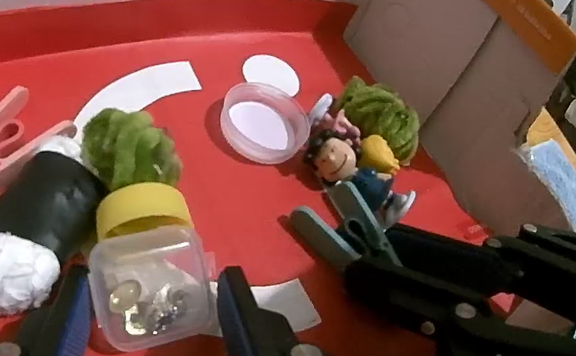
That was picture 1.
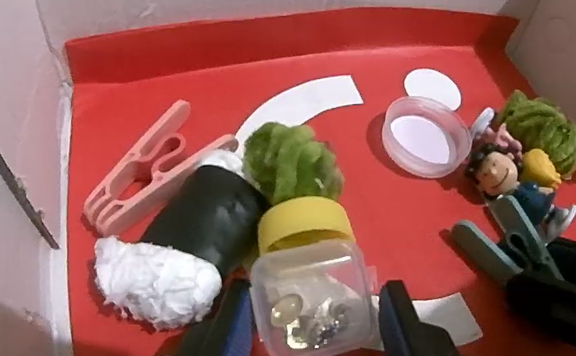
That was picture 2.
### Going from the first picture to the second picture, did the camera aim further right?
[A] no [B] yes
A

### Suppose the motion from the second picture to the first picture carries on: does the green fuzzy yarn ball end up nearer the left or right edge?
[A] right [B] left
B

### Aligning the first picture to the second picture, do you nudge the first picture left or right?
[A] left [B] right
B

